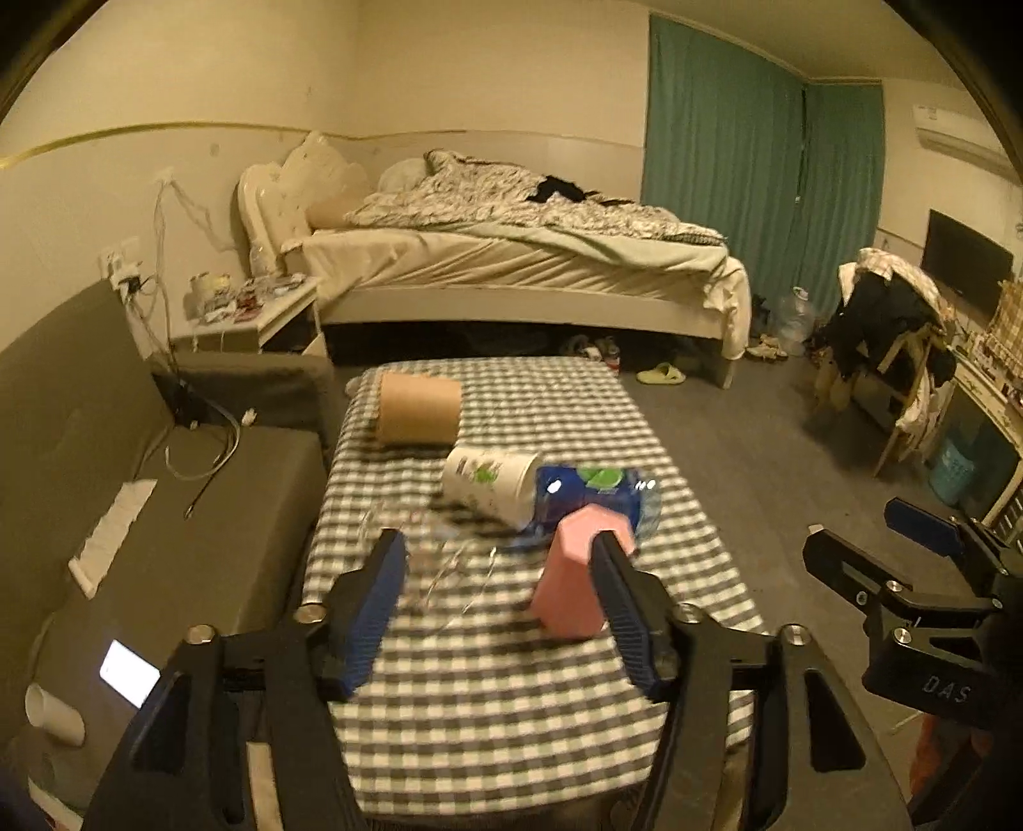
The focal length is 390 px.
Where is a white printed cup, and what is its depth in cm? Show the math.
Pixel: (490, 486)
Endpoints: (484, 514), (495, 448)
Size in pixels = sqrt((495 - 484)^2 + (514 - 448)^2) = 67 px
Physical size ≈ 6.1 cm
Distance = focal length * physical size / size in pixels = 390 * 6.1 / 67 = 35.5 cm
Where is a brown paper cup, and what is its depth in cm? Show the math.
Pixel: (419, 410)
Endpoints: (378, 408), (460, 416)
Size in pixels = sqrt((460 - 378)^2 + (416 - 408)^2) = 82 px
Physical size ≈ 8.7 cm
Distance = focal length * physical size / size in pixels = 390 * 8.7 / 82 = 41.4 cm
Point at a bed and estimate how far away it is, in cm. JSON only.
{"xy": [512, 269], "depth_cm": 137.5}
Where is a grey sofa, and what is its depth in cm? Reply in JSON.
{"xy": [160, 512], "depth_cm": 56.8}
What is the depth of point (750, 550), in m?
0.924
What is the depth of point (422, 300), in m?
1.425
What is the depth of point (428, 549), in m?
0.341
